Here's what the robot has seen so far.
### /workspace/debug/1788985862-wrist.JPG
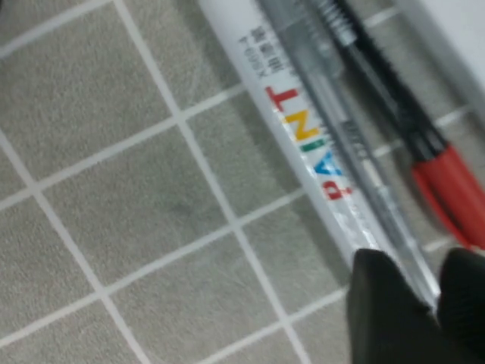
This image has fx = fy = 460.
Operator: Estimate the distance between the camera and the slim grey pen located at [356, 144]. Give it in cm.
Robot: Roughly 14 centimeters from the viewpoint.
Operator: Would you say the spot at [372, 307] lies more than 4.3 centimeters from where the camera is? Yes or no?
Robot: Yes.
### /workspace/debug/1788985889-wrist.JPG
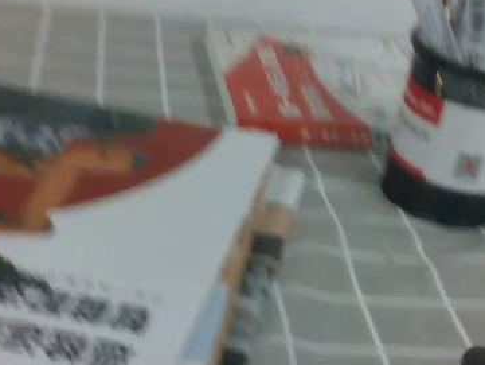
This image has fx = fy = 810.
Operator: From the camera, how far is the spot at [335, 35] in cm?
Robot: It's about 70 centimeters away.
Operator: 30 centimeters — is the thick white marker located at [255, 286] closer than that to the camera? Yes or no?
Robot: No.
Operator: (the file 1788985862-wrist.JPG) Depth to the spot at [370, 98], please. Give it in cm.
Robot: 14 centimeters.
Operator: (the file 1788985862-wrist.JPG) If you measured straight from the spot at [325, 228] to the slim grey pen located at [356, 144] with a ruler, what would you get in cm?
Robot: Looks like 3 centimeters.
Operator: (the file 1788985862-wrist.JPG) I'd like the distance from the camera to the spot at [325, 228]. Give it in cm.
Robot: About 15 centimeters from the camera.
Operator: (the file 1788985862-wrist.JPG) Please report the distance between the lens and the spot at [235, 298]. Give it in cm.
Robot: The depth is 15 centimeters.
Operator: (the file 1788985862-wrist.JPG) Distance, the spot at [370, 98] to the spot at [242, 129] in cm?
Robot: ~4 centimeters
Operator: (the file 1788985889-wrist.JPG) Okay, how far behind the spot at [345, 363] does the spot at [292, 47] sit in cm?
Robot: About 28 centimeters further away.
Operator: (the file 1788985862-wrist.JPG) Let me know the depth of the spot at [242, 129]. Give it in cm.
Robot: Somewhere near 14 centimeters.
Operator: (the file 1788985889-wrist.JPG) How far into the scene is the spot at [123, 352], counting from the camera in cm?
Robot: Close to 35 centimeters.
